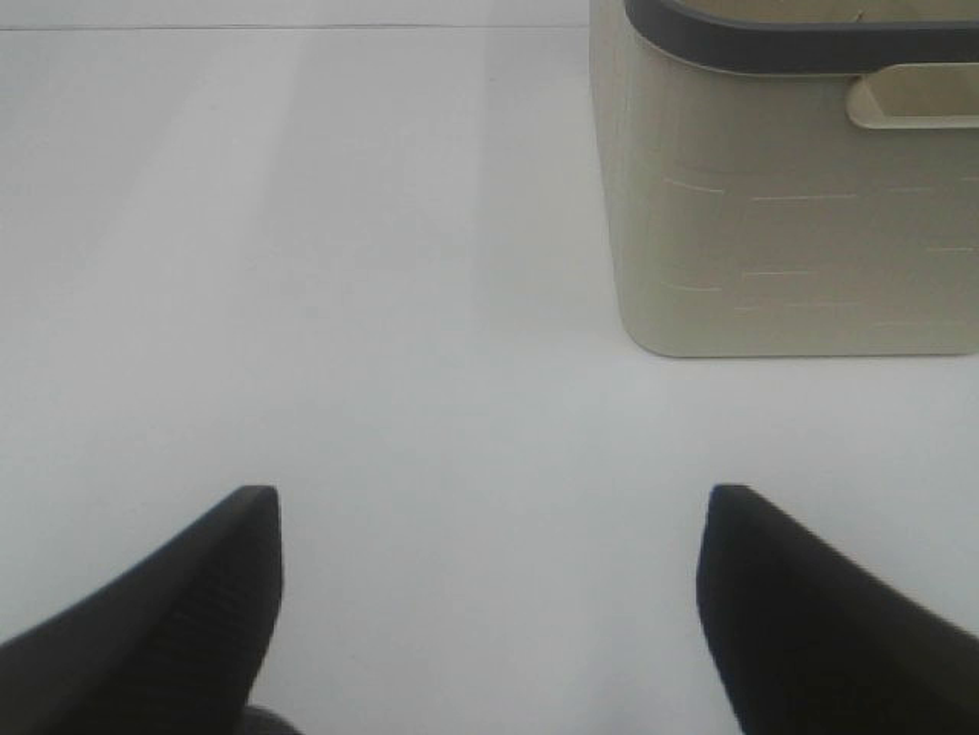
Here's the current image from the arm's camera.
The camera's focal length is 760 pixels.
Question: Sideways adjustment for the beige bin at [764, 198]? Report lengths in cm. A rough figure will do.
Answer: 11 cm to the right, roughly.

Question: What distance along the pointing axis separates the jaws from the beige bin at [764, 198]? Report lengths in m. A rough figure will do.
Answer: 0.21 m.

